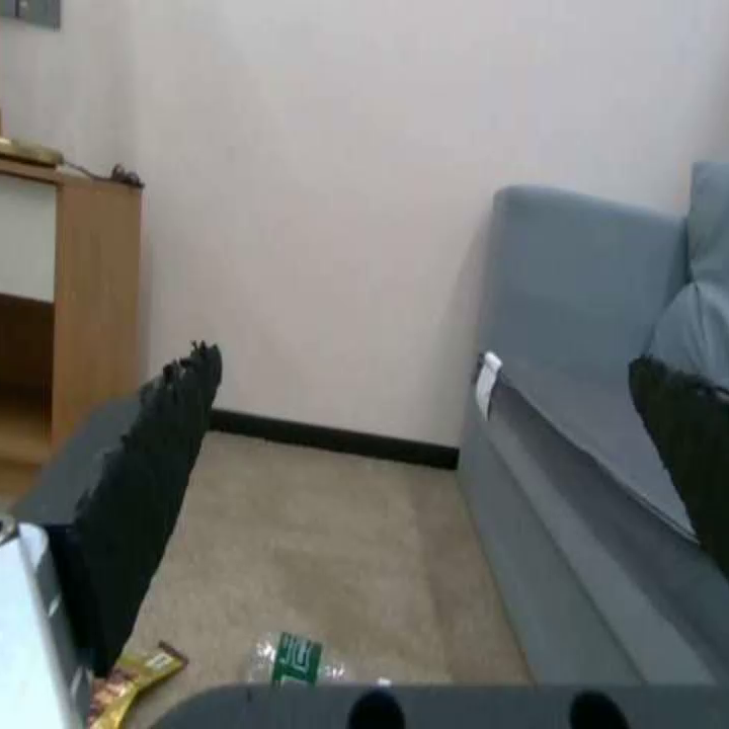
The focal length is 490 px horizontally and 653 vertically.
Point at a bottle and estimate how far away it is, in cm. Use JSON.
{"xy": [281, 656], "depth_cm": 61.0}
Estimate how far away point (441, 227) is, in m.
1.26
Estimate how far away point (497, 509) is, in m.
0.89
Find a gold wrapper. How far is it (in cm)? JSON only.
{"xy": [137, 671], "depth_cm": 61.4}
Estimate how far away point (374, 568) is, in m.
0.92
